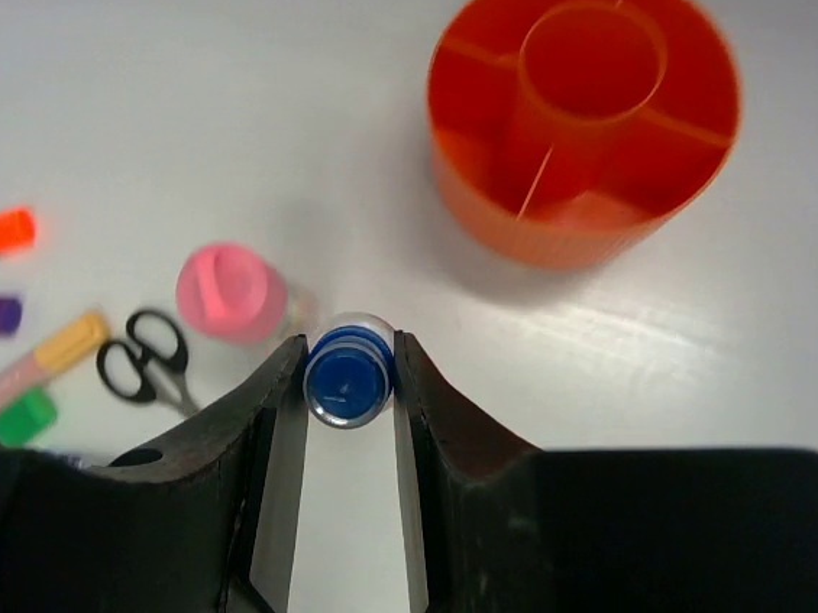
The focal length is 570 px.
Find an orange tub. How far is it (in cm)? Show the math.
Location: (582, 87)
Edges: (434, 128), (739, 99)
Span in pixels = √((739 - 434)² + (128 - 99)²) = 306 px
Real span ≈ 15.2 cm
Depth = focal length · real span / span in pixels = 570 · 15.2 / 306 = 28.3 cm
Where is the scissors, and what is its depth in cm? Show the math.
Location: (139, 349)
Edges: (134, 313), (151, 402)
Span in pixels = √((151 - 134)² + (402 - 313)²) = 91 px
Real span ≈ 5.9 cm
Depth = focal length · real span / span in pixels = 570 · 5.9 / 91 = 37.0 cm
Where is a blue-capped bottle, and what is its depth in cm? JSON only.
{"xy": [351, 359], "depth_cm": 12.6}
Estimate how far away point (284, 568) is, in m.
0.106
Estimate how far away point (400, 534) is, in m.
0.324
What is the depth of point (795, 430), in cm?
31.1
